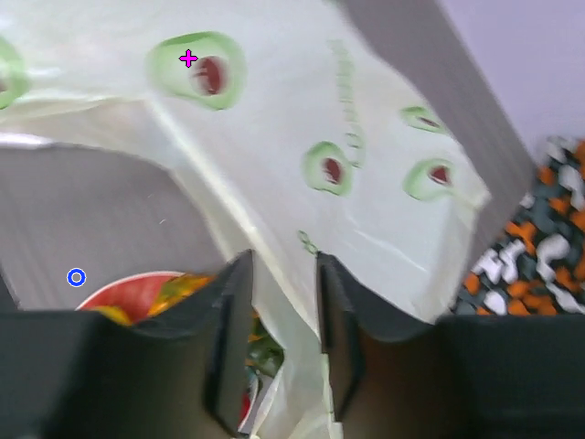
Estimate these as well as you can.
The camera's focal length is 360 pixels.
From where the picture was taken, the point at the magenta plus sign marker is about 209 mm away.
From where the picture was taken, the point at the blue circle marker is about 401 mm away.
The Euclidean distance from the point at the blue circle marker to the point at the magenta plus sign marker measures 310 mm.
